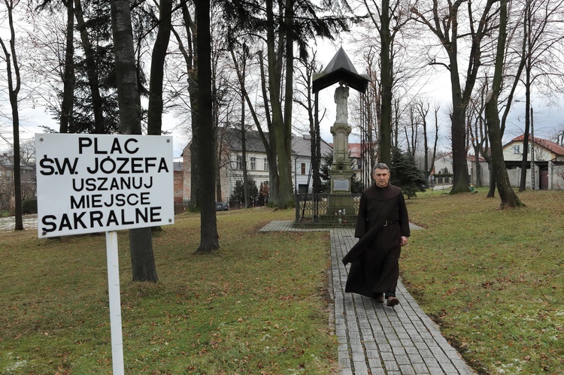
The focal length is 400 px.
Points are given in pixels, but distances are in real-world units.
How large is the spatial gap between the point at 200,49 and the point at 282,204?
46.6 feet

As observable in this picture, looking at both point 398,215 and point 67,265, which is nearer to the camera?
point 398,215

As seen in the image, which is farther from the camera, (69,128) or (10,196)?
(10,196)

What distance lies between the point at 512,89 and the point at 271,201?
1549cm

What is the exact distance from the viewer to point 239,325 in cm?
458

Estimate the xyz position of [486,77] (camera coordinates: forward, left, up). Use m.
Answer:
(24.27, -12.37, 6.65)

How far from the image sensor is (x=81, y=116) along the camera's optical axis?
13438 millimetres

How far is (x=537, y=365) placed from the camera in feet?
11.1

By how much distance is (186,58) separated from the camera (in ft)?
63.2

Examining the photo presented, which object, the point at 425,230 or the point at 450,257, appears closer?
the point at 450,257

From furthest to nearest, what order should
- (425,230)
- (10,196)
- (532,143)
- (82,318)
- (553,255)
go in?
1. (10,196)
2. (532,143)
3. (425,230)
4. (553,255)
5. (82,318)

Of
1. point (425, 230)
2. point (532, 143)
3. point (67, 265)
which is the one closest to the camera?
point (67, 265)

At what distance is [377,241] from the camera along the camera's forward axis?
516cm

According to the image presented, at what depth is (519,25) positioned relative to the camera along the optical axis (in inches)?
718

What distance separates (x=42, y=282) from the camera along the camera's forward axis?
7.58 m

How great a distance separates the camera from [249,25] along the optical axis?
368 inches

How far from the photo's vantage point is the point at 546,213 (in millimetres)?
11703

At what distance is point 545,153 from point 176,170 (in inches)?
1850

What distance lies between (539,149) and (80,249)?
49408mm

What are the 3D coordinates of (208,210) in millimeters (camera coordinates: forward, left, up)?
(9141, 1673, -532)

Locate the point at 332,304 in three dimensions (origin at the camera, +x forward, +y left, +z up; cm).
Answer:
(531, -66, -156)

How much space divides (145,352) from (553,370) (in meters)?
3.60

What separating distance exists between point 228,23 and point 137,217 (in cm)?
806
